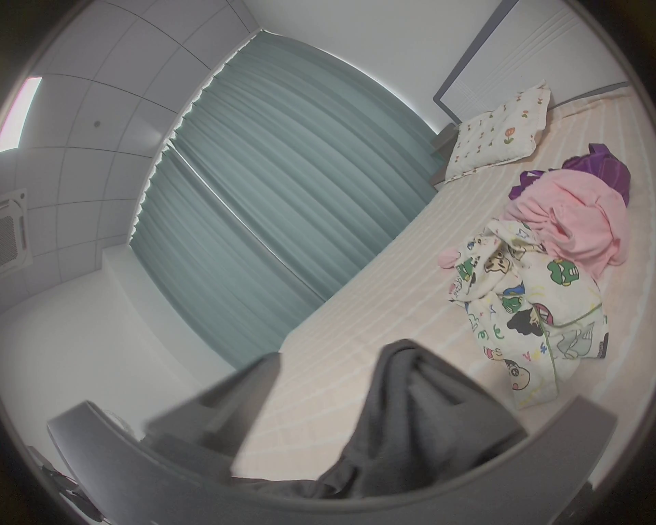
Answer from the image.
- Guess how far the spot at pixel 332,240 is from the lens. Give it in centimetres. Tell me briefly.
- 146 centimeters.
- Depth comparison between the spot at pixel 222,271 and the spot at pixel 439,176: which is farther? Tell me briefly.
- Probably the spot at pixel 222,271.
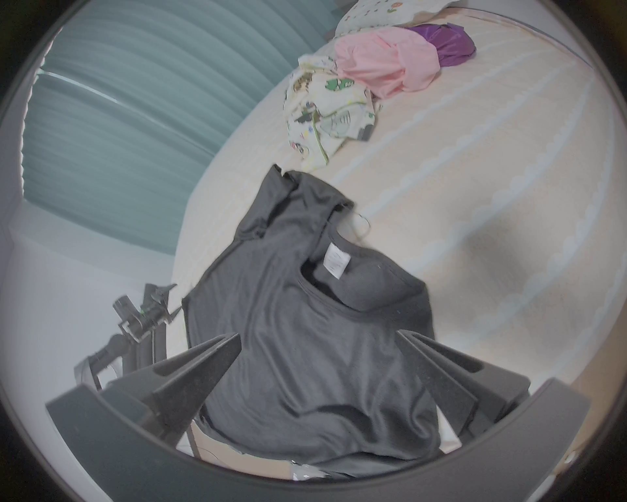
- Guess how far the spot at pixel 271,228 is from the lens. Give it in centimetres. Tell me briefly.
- 28 centimeters.
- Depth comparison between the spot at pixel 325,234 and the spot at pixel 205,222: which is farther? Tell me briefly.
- Probably the spot at pixel 205,222.
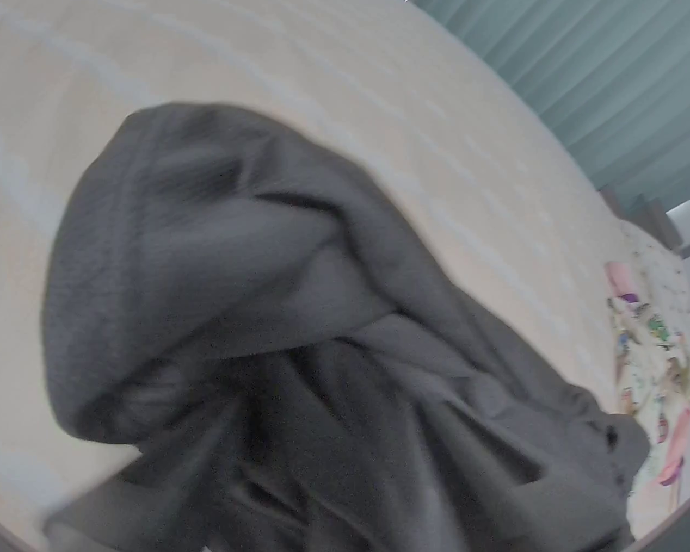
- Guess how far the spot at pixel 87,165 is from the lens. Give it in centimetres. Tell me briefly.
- 9 centimeters.
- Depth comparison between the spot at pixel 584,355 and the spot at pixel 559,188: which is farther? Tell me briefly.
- Probably the spot at pixel 559,188.
